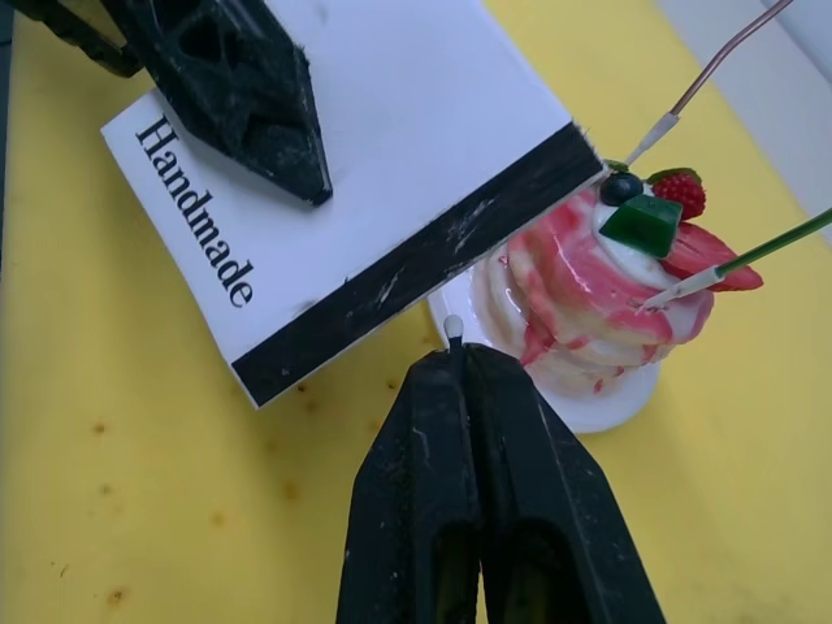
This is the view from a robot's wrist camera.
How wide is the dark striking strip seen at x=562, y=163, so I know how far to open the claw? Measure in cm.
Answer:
approximately 1.1 centimetres
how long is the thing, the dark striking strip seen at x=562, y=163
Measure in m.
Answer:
approximately 0.081 metres
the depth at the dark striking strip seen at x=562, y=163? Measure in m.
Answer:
approximately 0.095 metres
